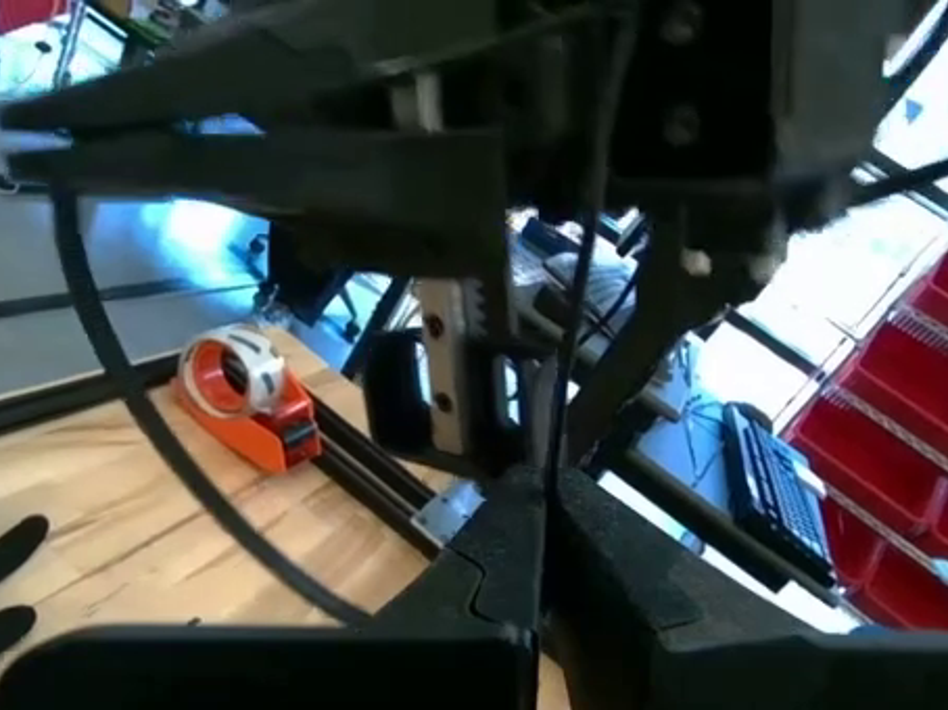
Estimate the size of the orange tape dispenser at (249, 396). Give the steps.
Real size ≈ 17.0 cm
Edges: (193, 340), (311, 459)
Size in pixels = √((311 - 193)² + (459 - 340)²) = 168 px
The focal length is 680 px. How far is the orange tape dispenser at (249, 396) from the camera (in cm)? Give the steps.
Depth = focal length · real size / size in pixels = 680 · 17.0 / 168 = 68.8 cm
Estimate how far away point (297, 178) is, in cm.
12.1
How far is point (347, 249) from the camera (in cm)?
14.4
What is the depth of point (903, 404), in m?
3.02
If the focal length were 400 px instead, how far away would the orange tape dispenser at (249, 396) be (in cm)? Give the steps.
Depth = focal length · real size / size in pixels = 400 · 17.0 / 168 = 40.5 cm
